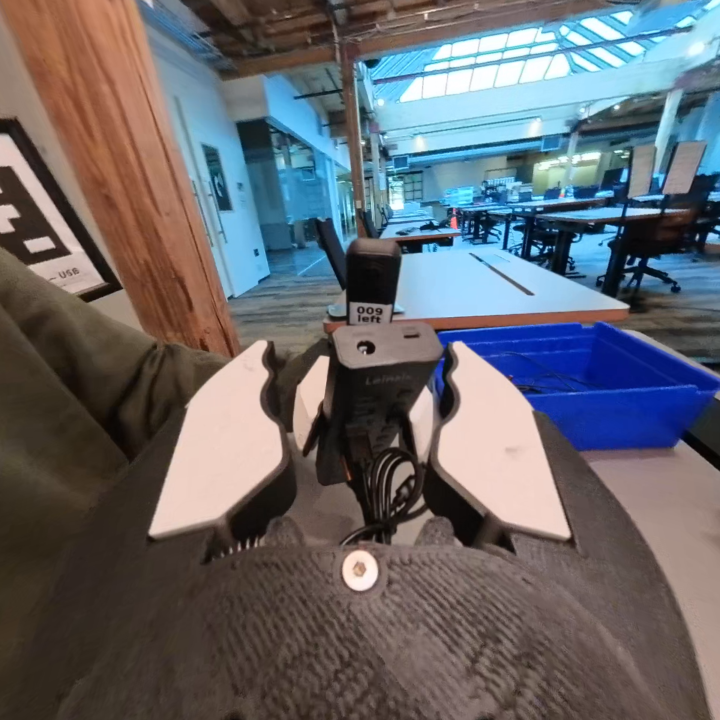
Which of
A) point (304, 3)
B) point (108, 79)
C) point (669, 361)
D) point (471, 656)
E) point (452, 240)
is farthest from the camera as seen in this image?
point (304, 3)

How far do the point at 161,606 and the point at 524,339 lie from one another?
1.949ft

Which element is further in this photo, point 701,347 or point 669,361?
point 701,347

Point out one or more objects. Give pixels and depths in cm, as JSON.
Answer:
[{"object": "counter", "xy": [642, 506], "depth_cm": 32.5}, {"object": "blue bin", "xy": [608, 393], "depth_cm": 34.4}]

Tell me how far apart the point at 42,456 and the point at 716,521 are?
64.9cm

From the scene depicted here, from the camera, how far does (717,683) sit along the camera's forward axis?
20.8cm

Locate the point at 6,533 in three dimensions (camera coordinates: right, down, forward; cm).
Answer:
(-28.5, 13.9, 24.3)

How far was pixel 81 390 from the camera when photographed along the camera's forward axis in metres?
0.316

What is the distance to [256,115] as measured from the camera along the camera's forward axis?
14.266 feet

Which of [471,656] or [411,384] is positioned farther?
[411,384]

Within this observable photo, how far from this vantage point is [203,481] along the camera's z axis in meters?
0.068

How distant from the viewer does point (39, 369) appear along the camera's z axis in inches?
10.69

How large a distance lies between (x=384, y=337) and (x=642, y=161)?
310.3 centimetres

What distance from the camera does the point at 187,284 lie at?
773 mm

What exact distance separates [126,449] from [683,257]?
20.156 feet

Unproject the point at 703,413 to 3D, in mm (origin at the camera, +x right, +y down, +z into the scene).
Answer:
(504, 79, 443)

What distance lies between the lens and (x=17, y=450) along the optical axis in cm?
25.2

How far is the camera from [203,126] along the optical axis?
153.30 inches
